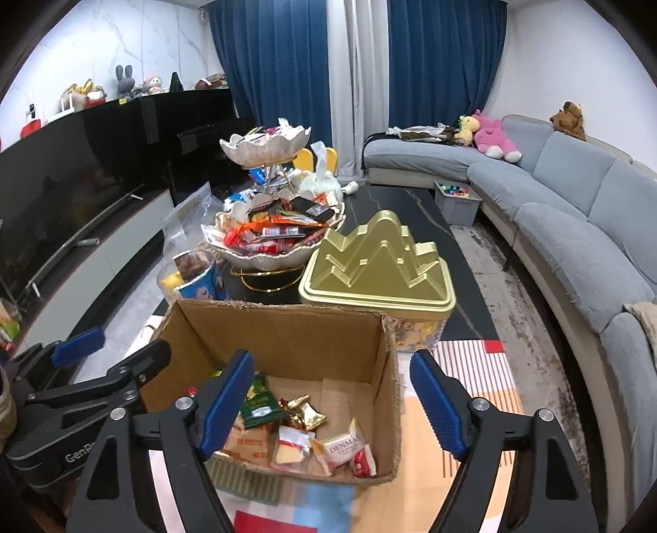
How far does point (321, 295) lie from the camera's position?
321 millimetres

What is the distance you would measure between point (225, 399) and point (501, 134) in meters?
2.46

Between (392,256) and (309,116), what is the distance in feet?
7.83

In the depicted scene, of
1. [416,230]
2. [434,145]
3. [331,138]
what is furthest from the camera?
[331,138]

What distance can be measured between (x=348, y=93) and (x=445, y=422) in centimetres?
257.6

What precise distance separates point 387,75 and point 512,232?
191.4 centimetres

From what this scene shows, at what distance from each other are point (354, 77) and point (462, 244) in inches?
72.82

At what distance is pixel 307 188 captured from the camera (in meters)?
0.69

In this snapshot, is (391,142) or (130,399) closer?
(130,399)

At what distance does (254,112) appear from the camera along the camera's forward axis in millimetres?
2057

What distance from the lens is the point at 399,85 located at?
5.970 ft

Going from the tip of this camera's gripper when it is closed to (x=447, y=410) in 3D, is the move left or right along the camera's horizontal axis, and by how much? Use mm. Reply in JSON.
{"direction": "right", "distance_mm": 43}

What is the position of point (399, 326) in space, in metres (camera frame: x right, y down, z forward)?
(0.090, 0.060, 0.327)

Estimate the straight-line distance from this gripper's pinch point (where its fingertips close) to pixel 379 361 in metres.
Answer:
0.14

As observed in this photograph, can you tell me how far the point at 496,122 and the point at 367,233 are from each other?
2.58 meters

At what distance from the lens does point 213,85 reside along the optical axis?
5.612 ft

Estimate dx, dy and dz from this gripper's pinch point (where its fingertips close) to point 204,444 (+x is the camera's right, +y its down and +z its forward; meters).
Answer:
(-0.044, 0.018, -0.065)

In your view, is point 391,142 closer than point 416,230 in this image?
No

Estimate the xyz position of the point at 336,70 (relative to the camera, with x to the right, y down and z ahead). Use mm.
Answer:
(44, -1972, 1737)

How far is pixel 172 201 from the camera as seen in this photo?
1399mm

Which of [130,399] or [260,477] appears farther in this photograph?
[260,477]

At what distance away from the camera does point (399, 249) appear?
0.30 m

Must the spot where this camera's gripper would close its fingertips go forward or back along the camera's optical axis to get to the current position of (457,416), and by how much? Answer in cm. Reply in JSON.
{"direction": "back", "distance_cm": 5.5}

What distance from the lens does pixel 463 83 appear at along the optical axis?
5.369 feet

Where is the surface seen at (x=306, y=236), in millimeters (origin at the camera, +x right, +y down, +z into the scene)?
(-45, -81, 443)

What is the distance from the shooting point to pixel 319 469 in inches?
9.28

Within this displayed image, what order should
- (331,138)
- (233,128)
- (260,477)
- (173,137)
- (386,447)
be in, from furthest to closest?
1. (331,138)
2. (233,128)
3. (173,137)
4. (260,477)
5. (386,447)
